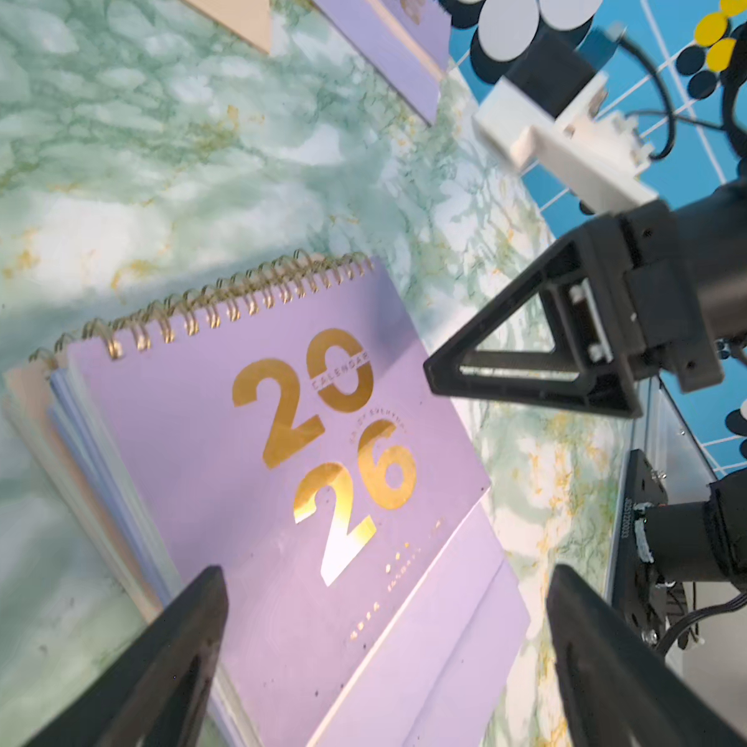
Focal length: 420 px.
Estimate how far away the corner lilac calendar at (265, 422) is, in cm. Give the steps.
Real size: about 14.3 cm
Edge pixels: (192, 301), (388, 625)
Size in the image = sqrt((388 - 192)^2 + (625 - 301)^2) = 379 px
Distance from the camera = focal length * real size / size in the image = 420 * 14.3 / 379 = 15.8 cm
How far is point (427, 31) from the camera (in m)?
0.477
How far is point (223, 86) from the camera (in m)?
0.253
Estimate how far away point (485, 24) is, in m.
0.573
